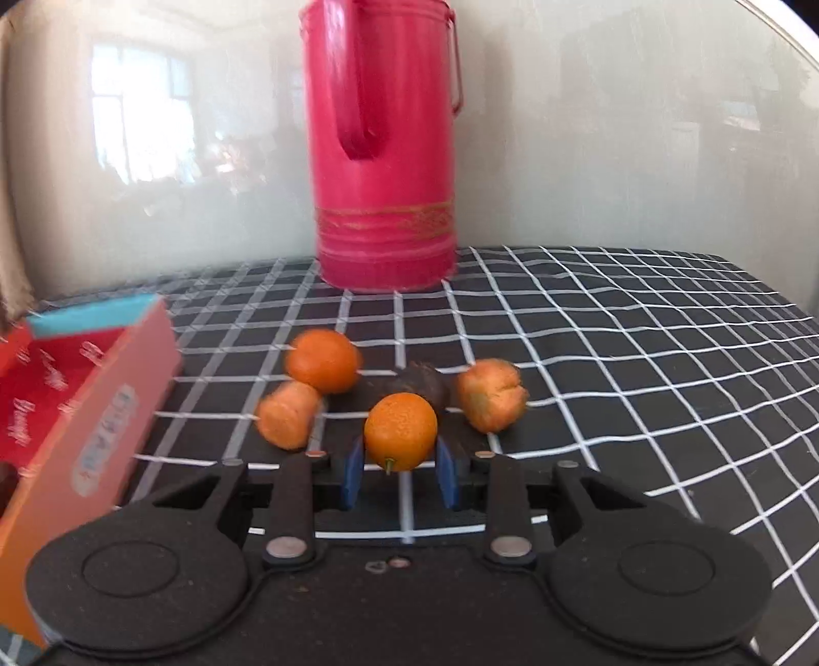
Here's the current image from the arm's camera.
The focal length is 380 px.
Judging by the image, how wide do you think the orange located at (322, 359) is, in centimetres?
4.2 cm.
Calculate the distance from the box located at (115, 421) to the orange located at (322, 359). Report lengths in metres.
0.124 m.
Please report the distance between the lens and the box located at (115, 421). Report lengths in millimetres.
159 mm.
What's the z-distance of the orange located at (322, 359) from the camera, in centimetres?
20.3 cm.
